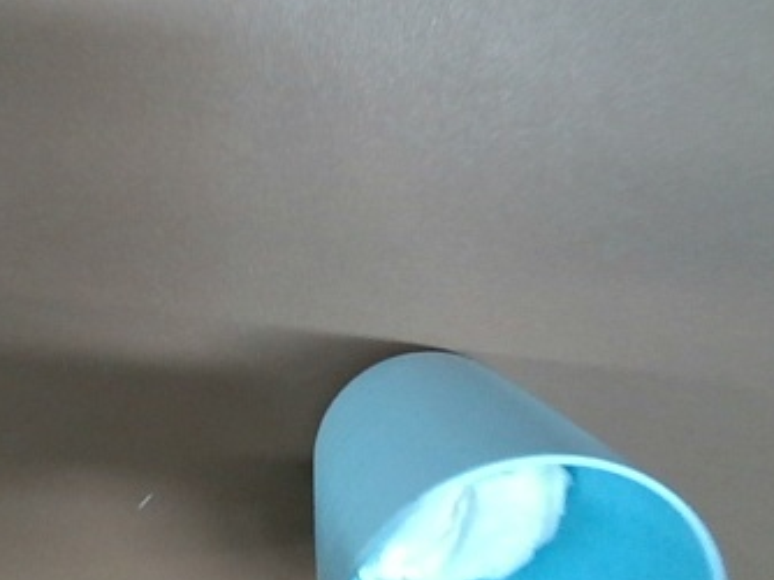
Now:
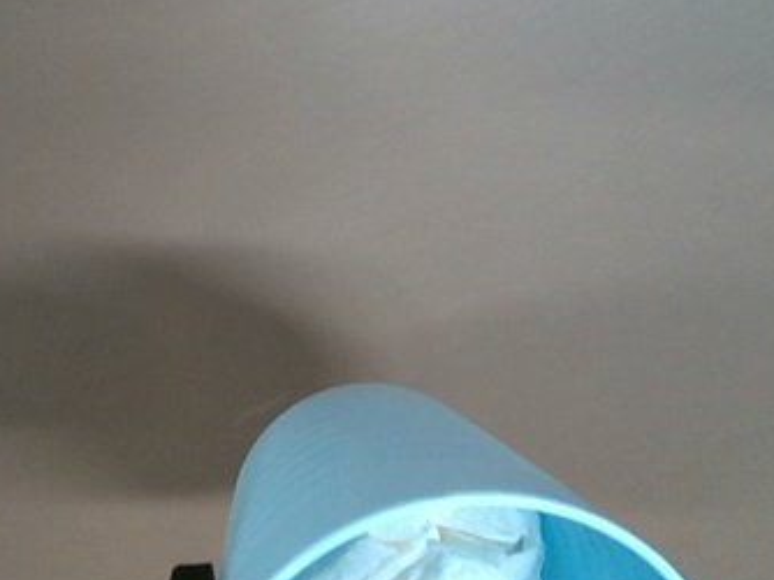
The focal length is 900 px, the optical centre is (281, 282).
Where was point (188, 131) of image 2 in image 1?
[67, 212]
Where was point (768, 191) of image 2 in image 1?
[649, 314]
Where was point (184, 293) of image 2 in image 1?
[53, 380]
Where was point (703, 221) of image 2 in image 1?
[586, 340]
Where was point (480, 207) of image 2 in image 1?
[362, 311]
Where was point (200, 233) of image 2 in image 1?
[73, 318]
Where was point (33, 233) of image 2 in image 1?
out of view
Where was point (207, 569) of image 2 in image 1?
on the gripper
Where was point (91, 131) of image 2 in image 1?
out of view
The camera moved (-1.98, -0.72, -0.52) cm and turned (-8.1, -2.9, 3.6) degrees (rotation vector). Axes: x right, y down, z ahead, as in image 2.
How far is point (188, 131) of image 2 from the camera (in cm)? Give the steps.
Match in image 1: (67, 212)
Lens distortion: small
Without the rotation = (67, 212) rotated by (8.1, 2.9, -3.6) degrees = (103, 96)
Parallax in x = 103 - 188 = -85 px
Pixels from centre = 103 - 281 = -178 px
Depth = (focal length × move right - pixels from centre × move ahead) / parallax = (900 × (-1.98) - (-178) × (-0.52)) / (-85) = (-1782 - 92.56) / (-85) = -1874.56 / (-85) = 22.1 cm
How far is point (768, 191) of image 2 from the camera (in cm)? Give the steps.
Match in image 1: (649, 314)
Lens distortion: small
Without the rotation = (649, 314) rotated by (8.1, 2.9, -3.6) degrees = (703, 160)
Parallax in x = 703 - 768 = -65 px
Pixels from centre = 703 - 281 = 422 px
Depth = (focal length × move right - pixels from centre × move ahead) / parallax = (900 × (-1.98) - 422 × (-0.52)) / (-65) = (-1782 - (-219.44)) / (-65) = -1562.56 / (-65) = 24.0 cm
